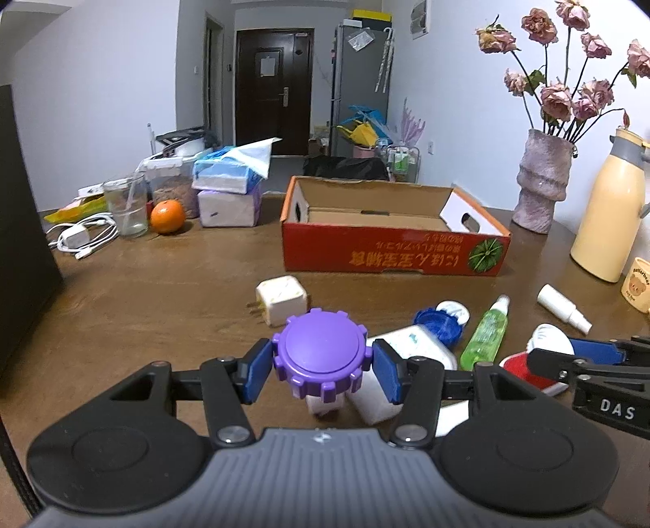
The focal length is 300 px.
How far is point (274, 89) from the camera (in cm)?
399.7
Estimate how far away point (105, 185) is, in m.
0.412
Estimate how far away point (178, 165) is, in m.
0.476
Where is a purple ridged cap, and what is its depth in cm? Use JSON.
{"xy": [321, 357], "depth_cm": 13.9}
